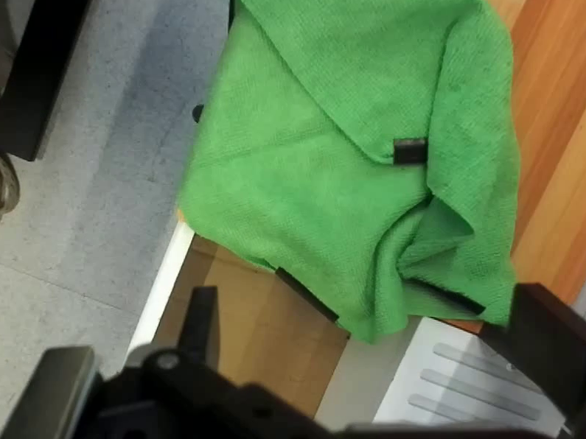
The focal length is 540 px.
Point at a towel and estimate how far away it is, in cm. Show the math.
Location: (365, 62)
Edge pixels: (191, 153), (518, 166)
Apparent span = sqrt((518 - 191)^2 + (166 - 153)^2) = 327 px
Real span: about 17.7 cm
Distance from the camera = focal length * real span / apparent span = 540 * 17.7 / 327 = 29.2 cm
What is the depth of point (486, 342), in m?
0.33
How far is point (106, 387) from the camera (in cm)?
11.2
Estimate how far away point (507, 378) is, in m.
0.34
